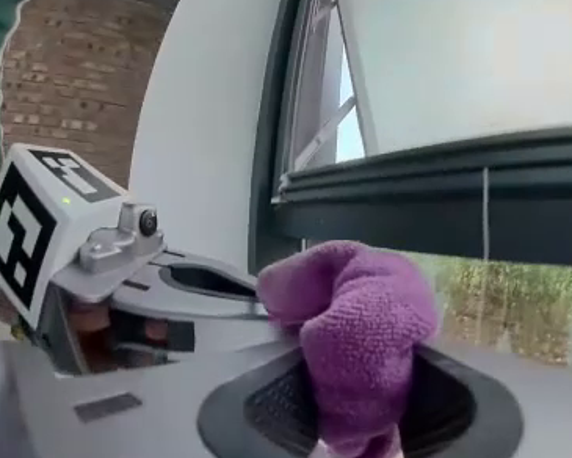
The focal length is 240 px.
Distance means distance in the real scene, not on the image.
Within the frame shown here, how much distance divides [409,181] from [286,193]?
0.862ft

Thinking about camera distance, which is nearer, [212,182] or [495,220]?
[495,220]

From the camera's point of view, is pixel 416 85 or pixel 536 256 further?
pixel 416 85

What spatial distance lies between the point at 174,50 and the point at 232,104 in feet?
0.528

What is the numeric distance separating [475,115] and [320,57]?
0.425m

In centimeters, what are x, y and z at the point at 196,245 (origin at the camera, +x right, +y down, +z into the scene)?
(-17.8, 3.3, 49.0)

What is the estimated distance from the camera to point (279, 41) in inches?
19.39

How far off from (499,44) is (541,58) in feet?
0.289

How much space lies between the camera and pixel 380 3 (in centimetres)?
43.5

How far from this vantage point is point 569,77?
0.157 m

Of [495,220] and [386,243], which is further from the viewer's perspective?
[386,243]

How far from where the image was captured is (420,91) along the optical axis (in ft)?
1.359

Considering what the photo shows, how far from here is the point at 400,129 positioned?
1.580ft

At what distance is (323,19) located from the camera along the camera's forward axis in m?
0.514

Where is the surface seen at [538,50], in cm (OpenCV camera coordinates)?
(40.7, -31.6, 18.7)

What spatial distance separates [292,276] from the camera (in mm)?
116

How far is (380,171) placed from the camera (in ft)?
0.968

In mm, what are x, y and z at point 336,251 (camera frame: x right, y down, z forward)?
(22, 10, 104)

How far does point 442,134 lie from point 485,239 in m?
0.317

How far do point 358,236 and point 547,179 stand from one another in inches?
10.13

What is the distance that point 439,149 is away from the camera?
223 millimetres
